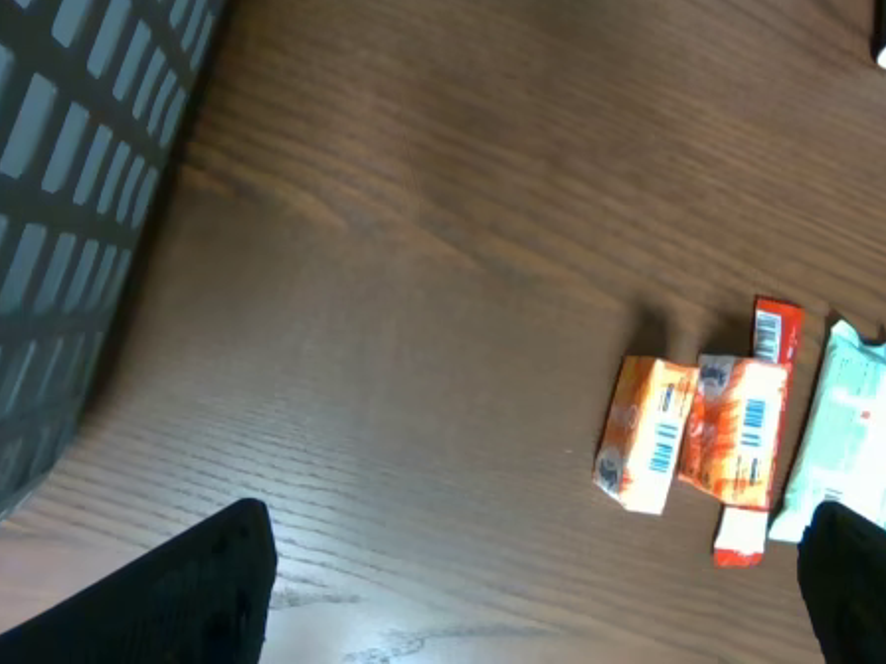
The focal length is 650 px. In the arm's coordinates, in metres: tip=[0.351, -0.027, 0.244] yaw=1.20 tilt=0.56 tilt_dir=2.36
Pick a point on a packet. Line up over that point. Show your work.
Packet: at (649, 414)
Going straight down, the gripper lands at: (413, 396)
Offset right in the picture ≈ 0.110 m
Offset up in the picture ≈ -0.006 m
Picture right, in the arm's axes = (cos(yaw), sin(yaw)) = (cos(1.20), sin(1.20)) = (0.362, 0.932)
Picture up, in the arm's axes = (-sin(yaw), cos(yaw)) = (-0.932, 0.362)
Move = offset right × picture right + offset up × picture up = 0.110 × (0.362, 0.932) + (-0.006) × (-0.932, 0.362) = (0.045, 0.100) m
Target = tip + move = (0.351, -0.027) + (0.045, 0.100) = (0.396, 0.073) m
Distance to move = √(0.045² + 0.100²) = 0.110 m
Lined up before moving (within 0.02 m)? 0.110 ≥ 0.02, so no
